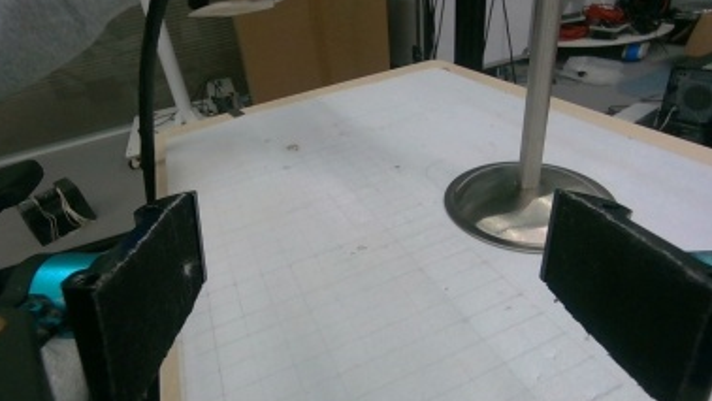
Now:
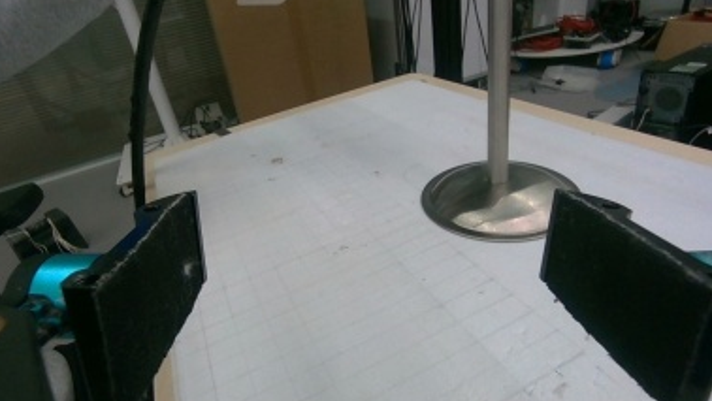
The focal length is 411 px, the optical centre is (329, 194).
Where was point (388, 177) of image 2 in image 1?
[410, 173]
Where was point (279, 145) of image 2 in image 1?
[295, 131]
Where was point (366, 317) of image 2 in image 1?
[384, 326]
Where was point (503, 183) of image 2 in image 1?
[534, 188]
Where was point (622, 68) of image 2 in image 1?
[648, 62]
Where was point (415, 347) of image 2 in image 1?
[437, 364]
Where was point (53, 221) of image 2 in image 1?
[62, 191]
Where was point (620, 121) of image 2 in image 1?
[643, 119]
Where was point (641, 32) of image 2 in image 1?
[671, 25]
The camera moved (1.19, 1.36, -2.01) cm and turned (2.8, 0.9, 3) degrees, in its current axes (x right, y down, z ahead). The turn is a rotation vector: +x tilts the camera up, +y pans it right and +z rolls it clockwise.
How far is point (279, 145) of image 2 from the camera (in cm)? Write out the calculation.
In image 1: (295, 131)
Lens distortion: small
Corrected for the turn = (295, 131) rotated by (-2.8, -0.9, -3) degrees = (286, 153)
Shift in y = 153 - 145 = 8 px, too small to triangulate
Depth ≈ 63.5 cm
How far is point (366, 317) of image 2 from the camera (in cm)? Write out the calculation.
In image 1: (384, 326)
Lens distortion: small
Corrected for the turn = (384, 326) rotated by (-2.8, -0.9, -3) degrees = (386, 345)
Shift in y = 345 - 317 = 28 px
Pixels from centre = 345 - 194 = 151 px
Depth = (focal length * move down - pixels from centre * move ahead) / shift = (411 * 1.36 - 151 * (-2.01)) / 28 = (558.96 - (-303.51)) / 28 = 862.47 / 28 = 30.8 cm
